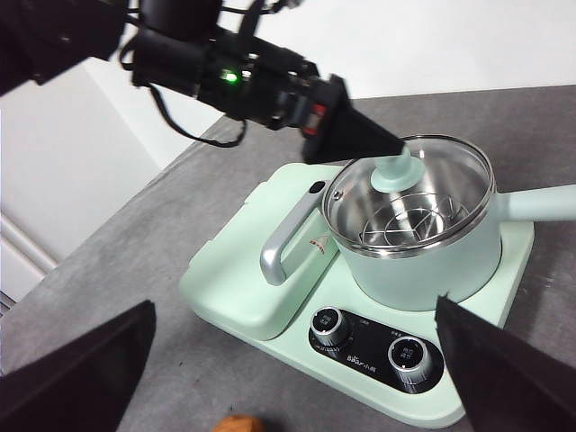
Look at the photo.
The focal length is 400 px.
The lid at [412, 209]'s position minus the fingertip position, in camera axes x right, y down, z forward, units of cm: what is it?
10.9, -3.5, 25.7

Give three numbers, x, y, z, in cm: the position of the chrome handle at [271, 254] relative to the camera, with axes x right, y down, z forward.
-2.6, 4.3, 43.6

